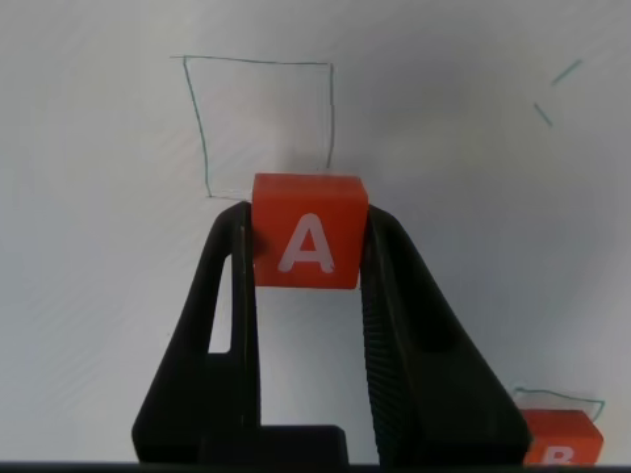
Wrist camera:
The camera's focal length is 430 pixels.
The point at x=170, y=159 nearer to the lens than the point at x=615, y=400? (Y/N)
Y

Which one is farther, camera-wise: the point at x=614, y=431 or the point at x=607, y=242?
the point at x=614, y=431

Could you tell me how far apart the point at x=184, y=432 and the point at x=335, y=40 really are?
roughly 122 millimeters

Which sits further from the lens, the point at x=335, y=40 or the point at x=184, y=432?
the point at x=335, y=40

Tell me the distance between the point at x=607, y=242 and the point at x=170, y=159.
roughly 164 millimeters

